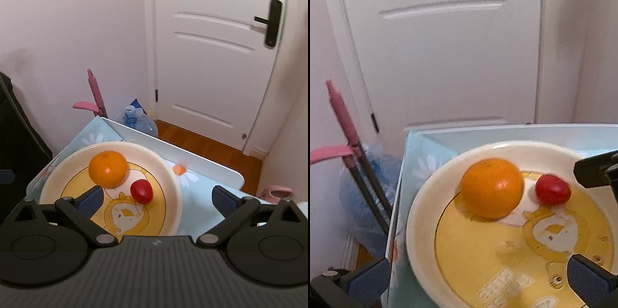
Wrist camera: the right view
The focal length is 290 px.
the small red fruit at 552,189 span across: 3.4 cm
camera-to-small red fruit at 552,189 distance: 26.0 cm
